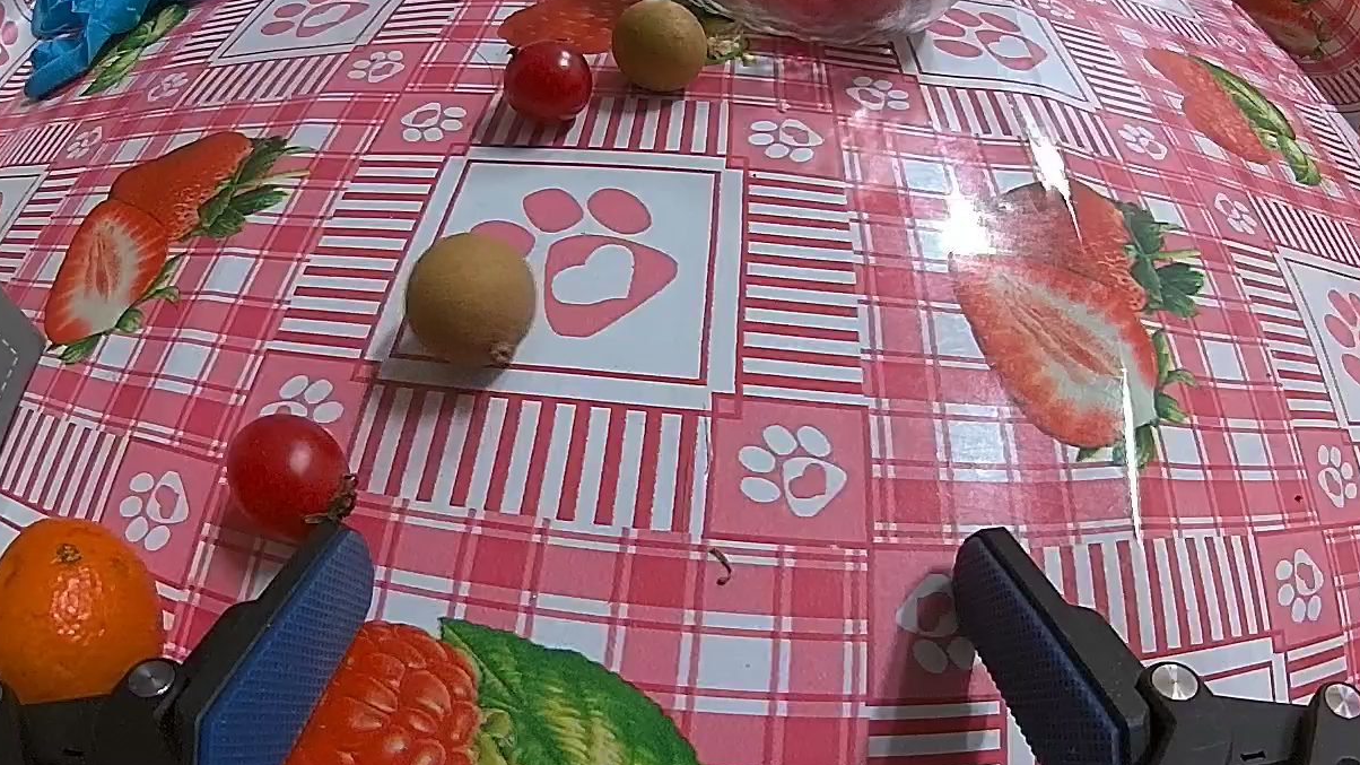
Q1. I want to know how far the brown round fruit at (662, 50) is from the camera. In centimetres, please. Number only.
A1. 17.5

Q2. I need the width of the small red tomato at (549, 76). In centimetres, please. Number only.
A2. 2.2

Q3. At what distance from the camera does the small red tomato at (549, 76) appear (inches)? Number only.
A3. 6.6

